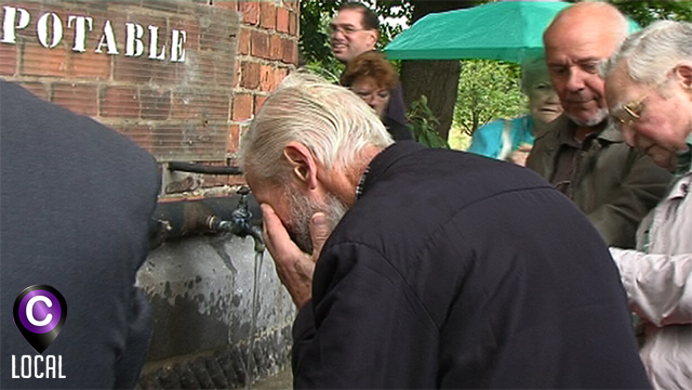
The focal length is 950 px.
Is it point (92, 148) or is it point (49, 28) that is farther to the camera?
point (49, 28)

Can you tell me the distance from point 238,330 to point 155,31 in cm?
130

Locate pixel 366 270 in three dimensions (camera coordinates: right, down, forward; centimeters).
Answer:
(3, 12, 152)

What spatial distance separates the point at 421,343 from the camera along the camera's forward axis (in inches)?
60.1

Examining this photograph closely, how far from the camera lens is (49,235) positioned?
1133 mm

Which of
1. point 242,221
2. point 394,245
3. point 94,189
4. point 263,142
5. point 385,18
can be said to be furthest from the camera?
point 385,18

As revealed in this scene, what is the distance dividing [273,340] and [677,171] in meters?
2.30

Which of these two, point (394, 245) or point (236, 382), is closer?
point (394, 245)

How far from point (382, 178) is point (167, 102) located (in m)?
1.88

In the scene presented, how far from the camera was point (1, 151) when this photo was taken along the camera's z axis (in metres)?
1.14

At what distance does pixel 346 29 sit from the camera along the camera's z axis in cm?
504

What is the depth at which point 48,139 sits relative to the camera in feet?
3.84

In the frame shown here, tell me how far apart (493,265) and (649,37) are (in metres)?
1.13

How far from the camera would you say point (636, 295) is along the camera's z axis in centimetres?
227

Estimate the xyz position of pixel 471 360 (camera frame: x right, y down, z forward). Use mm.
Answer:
(203, 265, 1536)

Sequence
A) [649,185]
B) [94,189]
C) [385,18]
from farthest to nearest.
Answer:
1. [385,18]
2. [649,185]
3. [94,189]

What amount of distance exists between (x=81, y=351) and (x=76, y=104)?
2042mm

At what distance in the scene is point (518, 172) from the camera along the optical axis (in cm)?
175

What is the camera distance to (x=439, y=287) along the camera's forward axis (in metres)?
1.52

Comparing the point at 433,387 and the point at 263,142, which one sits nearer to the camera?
the point at 433,387

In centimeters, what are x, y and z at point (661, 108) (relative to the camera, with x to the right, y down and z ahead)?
(78, -21, 236)

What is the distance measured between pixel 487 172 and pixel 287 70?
252 cm

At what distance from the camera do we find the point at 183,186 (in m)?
3.59
